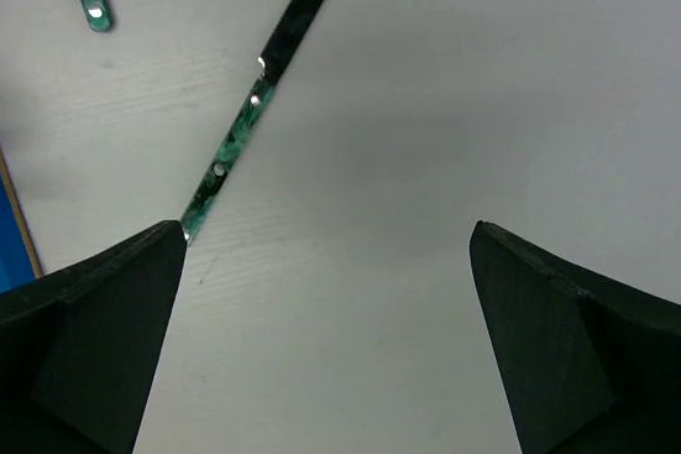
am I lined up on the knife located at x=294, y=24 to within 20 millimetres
No.
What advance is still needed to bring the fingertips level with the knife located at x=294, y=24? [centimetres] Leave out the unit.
17.0
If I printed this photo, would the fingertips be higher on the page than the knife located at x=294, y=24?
No.
